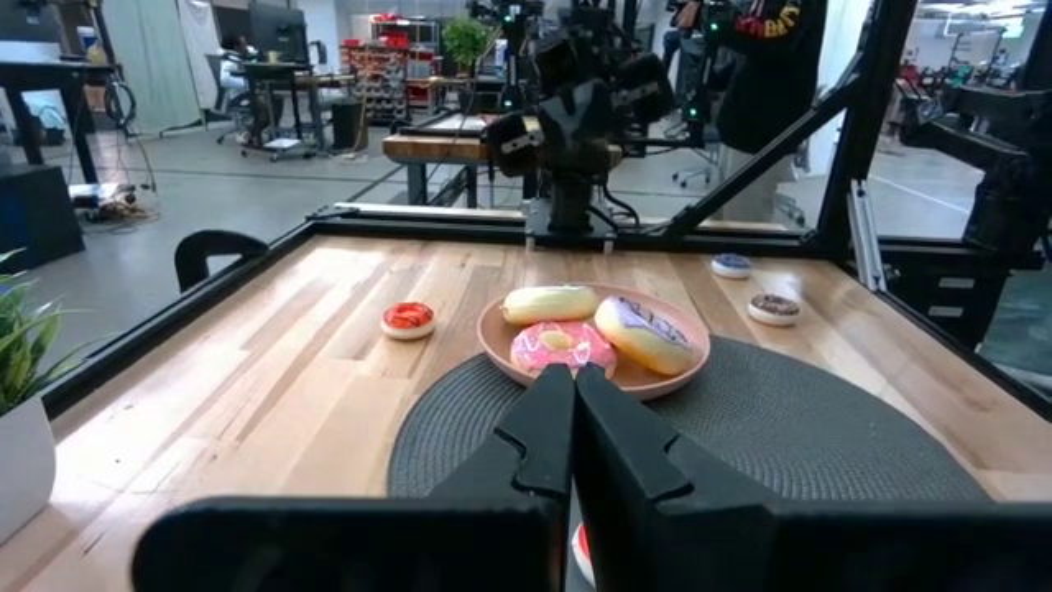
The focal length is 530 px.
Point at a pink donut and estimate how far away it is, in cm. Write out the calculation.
Location: (567, 342)
Edges: (511, 345), (612, 350)
Span in the image = sqrt((612 - 511)^2 + (350 - 345)^2) = 101 px
Physical span: about 7.6 cm
Distance from the camera = focal length * physical span / span in the image = 530 * 7.6 / 101 = 39.9 cm
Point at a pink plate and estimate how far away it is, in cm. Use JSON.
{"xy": [641, 380], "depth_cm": 40.2}
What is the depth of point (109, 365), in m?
0.41
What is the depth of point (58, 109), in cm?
367.5
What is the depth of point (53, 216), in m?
2.77
